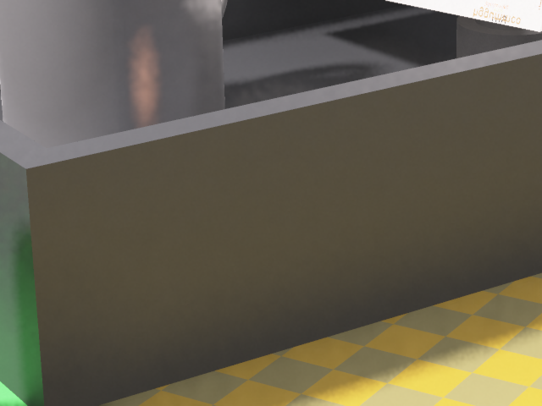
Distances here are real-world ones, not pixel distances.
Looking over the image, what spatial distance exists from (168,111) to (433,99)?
0.17m

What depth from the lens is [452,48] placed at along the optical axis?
835mm

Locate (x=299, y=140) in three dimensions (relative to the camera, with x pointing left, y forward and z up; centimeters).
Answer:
(-0.8, 53.3, 1.8)

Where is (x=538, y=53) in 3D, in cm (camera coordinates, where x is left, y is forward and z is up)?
(-8.3, 57.4, 4.6)

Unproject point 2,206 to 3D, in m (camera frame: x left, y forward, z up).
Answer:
(0.074, 0.507, -0.001)

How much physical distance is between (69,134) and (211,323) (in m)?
0.18

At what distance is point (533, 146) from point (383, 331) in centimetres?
7.7

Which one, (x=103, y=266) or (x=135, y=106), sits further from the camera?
(x=135, y=106)

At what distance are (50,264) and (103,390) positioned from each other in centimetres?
4.4

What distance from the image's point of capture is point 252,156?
52.6 centimetres

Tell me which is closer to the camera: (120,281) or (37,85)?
(120,281)

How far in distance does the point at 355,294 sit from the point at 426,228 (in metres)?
0.03

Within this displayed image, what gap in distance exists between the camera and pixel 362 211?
554 millimetres

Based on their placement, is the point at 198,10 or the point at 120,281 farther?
the point at 198,10

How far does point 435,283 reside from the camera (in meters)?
0.58

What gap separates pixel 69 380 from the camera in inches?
20.26

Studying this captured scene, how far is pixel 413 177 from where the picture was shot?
56.1cm

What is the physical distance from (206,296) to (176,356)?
0.02m

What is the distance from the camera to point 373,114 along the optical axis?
54.5 centimetres

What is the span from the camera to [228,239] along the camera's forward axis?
53.0cm

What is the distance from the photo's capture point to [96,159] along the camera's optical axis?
49.8 cm
